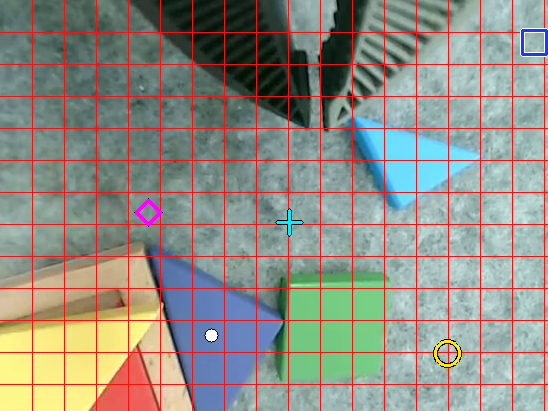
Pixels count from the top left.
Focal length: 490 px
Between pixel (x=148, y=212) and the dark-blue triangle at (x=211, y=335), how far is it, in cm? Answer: 4.6
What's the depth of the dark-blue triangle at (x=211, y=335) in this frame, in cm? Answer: 16.5
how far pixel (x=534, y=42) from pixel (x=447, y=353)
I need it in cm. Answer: 12.3
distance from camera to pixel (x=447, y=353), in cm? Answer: 19.7
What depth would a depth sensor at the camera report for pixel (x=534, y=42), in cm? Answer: 17.9
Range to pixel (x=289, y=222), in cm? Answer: 17.2
